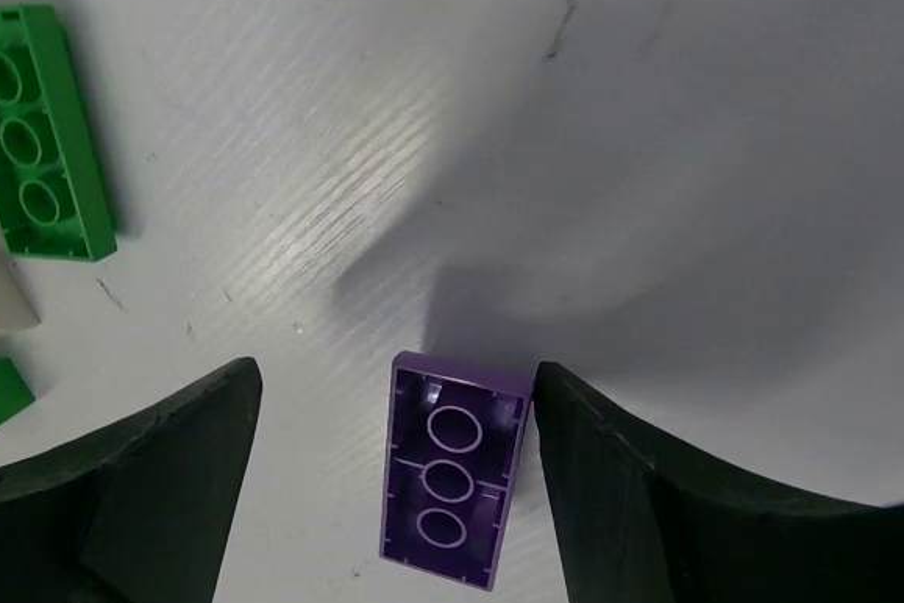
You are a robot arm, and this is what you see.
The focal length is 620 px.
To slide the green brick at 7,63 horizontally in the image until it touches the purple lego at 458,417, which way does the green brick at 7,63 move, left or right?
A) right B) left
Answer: A) right
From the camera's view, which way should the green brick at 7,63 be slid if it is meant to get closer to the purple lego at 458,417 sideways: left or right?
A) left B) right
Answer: B) right
